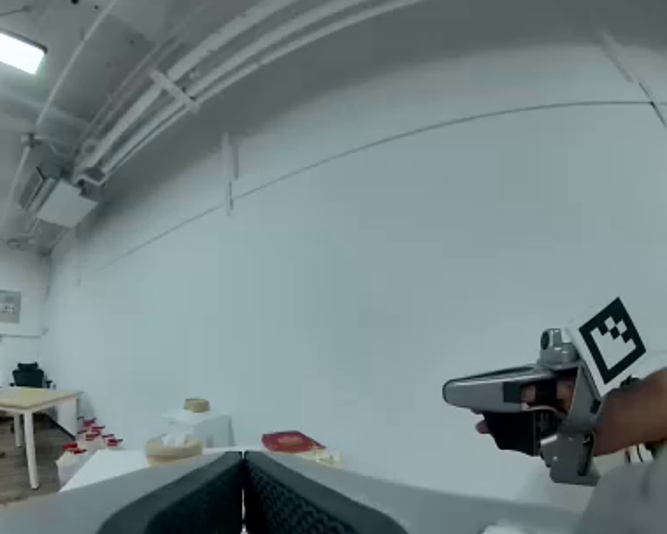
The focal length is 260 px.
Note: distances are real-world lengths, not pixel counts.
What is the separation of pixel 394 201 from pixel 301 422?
1142 millimetres

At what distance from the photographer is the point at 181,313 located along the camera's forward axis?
63.12 inches

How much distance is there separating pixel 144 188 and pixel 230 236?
1.47 metres

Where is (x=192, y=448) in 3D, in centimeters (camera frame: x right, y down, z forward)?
(-47.8, 66.0, 72.1)

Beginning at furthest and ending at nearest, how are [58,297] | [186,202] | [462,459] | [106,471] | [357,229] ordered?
[58,297] > [186,202] > [357,229] > [462,459] > [106,471]

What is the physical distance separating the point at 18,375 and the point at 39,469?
246.5cm

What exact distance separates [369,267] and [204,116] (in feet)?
6.61

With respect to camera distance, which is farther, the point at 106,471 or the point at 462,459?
the point at 462,459

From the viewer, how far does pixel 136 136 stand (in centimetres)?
160.5

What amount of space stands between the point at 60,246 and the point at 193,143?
3.62 meters

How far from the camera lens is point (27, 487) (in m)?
0.72

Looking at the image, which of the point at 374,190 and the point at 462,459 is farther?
the point at 374,190

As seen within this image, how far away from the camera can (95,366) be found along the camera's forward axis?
1909 mm

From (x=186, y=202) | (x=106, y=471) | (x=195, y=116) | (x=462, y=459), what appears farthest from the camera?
(x=195, y=116)

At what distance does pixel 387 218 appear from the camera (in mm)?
1292

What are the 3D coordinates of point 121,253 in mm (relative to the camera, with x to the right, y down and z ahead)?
(-2053, -215, 2104)

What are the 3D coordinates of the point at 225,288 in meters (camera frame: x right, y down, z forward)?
(-0.644, 0.122, 1.514)

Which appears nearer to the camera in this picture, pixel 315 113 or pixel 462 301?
pixel 462 301

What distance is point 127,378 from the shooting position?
1.68 m

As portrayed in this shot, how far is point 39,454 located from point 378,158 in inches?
166.25

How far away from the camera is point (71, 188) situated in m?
1.89

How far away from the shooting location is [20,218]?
7.560 ft

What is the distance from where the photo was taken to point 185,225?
180.2 centimetres
